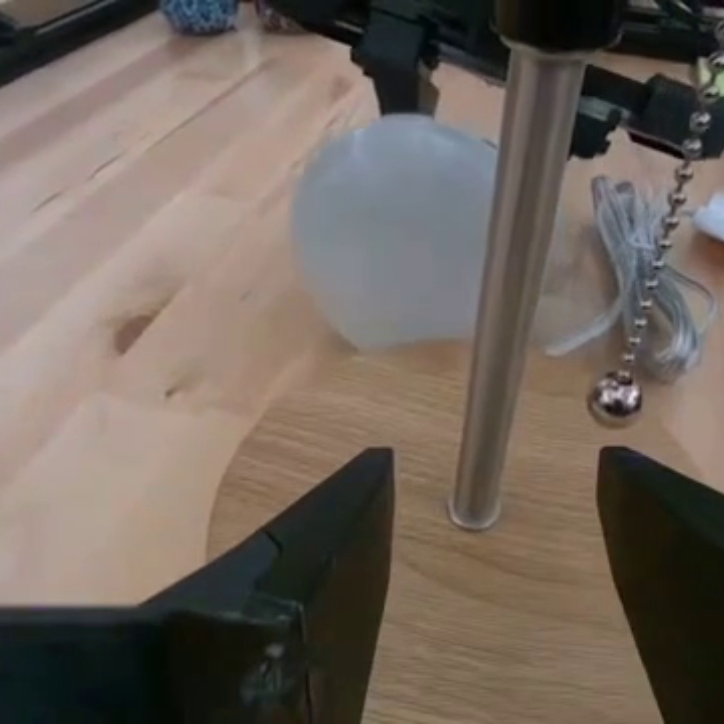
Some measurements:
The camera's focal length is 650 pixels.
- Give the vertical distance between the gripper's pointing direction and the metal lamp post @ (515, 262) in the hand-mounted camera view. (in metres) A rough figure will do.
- 0.03 metres up in the tool frame.
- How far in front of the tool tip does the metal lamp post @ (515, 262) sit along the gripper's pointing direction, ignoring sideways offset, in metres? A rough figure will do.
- 0.03 metres ahead.
